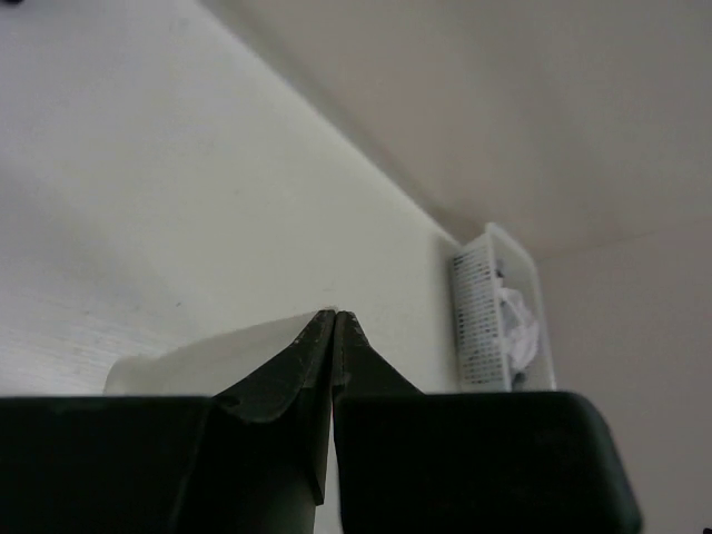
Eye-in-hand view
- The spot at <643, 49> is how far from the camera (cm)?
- about 54.0 centimetres
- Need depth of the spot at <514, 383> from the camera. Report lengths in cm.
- about 70.2 centimetres
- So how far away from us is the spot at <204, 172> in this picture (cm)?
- about 45.5 centimetres
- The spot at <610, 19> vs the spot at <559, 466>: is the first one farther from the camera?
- yes
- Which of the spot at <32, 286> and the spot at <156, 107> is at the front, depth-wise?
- the spot at <32, 286>
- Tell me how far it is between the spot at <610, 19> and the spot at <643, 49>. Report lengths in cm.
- about 6.9 centimetres
